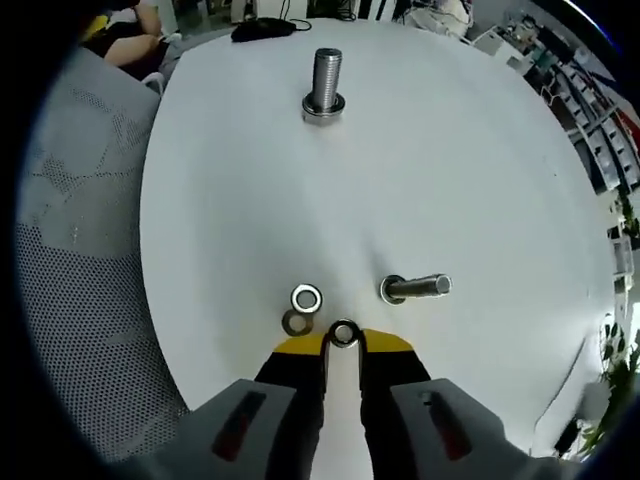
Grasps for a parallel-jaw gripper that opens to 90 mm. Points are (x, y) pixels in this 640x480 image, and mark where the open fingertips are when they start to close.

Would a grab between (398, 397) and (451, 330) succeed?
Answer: No

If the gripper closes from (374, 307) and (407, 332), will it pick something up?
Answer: No

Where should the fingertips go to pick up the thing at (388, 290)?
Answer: [[390, 270], [433, 300]]

